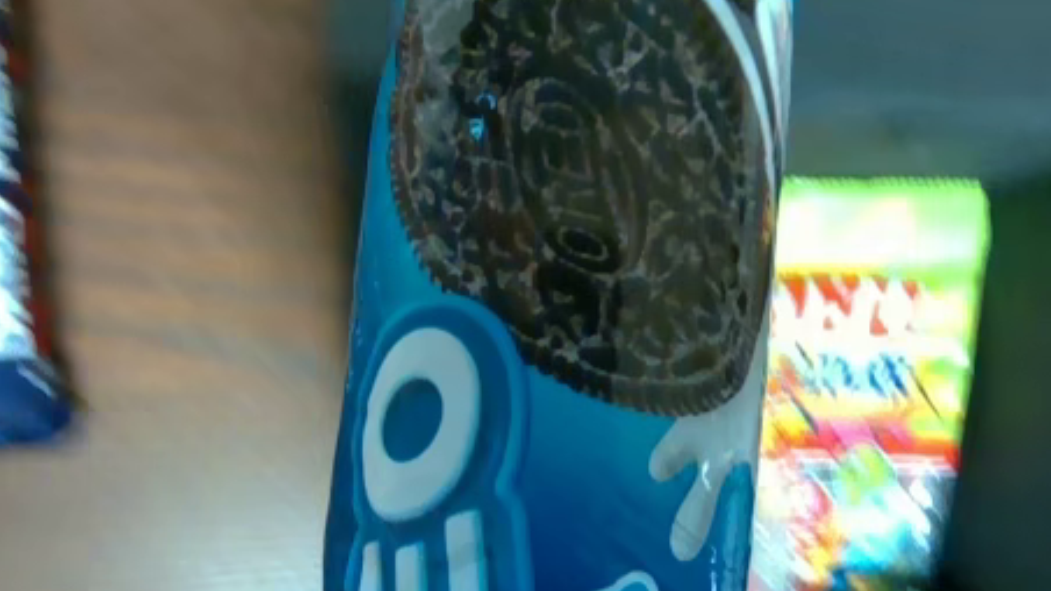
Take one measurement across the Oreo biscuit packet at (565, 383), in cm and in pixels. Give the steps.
Physical size ≈ 3.9 cm
Opposite edges: (352, 365), (758, 400)
Size in pixels = √((758 − 352)² + (400 − 365)²) = 408 px
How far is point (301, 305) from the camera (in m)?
0.21
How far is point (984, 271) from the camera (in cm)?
23.6
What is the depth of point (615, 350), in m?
0.07
